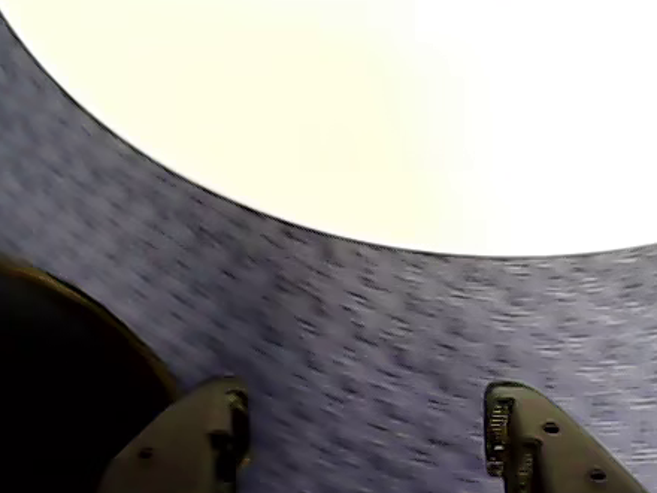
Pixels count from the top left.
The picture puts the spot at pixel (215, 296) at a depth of 194 mm.
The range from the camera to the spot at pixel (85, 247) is 199 mm.
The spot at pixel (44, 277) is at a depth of 203 mm.
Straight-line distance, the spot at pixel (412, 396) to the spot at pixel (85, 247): 89 mm.
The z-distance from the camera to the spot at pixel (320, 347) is 186 mm.
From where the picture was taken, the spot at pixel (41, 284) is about 204 mm away.
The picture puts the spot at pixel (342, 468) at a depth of 188 mm.
